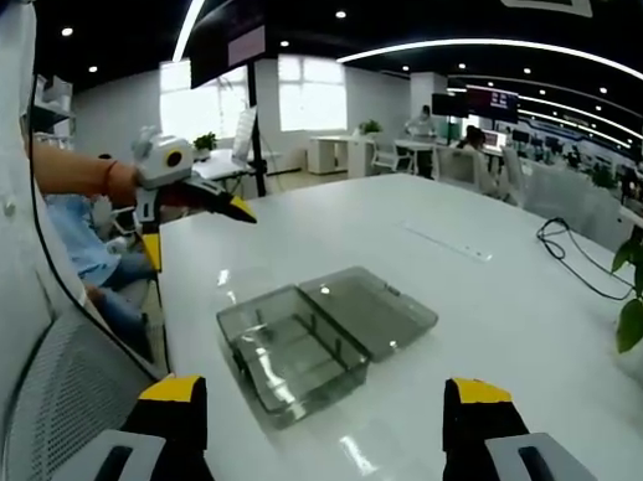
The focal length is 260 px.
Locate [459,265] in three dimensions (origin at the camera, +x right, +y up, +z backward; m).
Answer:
(0.275, -0.046, -0.470)

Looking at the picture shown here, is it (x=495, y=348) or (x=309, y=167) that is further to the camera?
(x=309, y=167)

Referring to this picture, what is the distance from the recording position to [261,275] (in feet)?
1.526

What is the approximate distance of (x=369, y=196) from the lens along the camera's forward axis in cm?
91.9

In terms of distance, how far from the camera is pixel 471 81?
4.681m

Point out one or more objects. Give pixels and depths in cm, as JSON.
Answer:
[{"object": "box", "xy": [319, 332], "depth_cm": 31.5}]

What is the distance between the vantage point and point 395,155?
3.498 metres

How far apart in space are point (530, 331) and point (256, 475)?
404mm

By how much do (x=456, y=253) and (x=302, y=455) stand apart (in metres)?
0.489

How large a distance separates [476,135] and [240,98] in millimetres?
3933

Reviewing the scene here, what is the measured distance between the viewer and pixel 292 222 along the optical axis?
0.700 metres

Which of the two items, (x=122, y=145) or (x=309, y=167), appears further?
(x=309, y=167)

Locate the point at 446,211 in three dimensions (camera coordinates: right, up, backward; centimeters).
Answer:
(39.6, 10.0, -77.1)

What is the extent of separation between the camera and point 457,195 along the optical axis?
96.8 centimetres

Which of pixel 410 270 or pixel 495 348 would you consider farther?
pixel 410 270

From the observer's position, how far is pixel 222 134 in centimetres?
449.6

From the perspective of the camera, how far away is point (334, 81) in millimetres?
5141

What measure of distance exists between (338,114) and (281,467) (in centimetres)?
611.7
